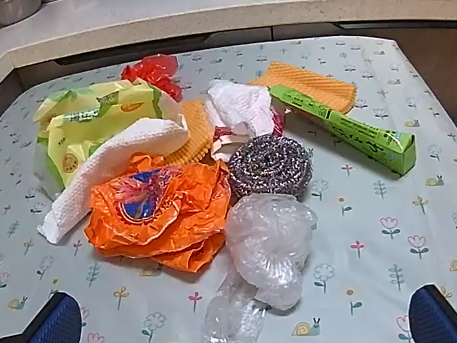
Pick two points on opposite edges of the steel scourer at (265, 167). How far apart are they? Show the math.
True size ~ 7.3 cm
Endpoints: (228, 171), (312, 164)
Size in pixels = sqrt((312 - 228)**2 + (171 - 164)**2) = 84 px
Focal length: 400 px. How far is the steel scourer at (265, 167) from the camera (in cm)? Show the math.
Depth = focal length * true size / size in pixels = 400 * 7.3 / 84 = 34.8 cm
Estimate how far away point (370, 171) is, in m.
0.380
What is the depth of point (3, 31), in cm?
79.4
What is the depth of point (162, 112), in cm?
41.8
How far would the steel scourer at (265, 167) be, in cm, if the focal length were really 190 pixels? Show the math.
Depth = focal length * true size / size in pixels = 190 * 7.3 / 84 = 16.5 cm
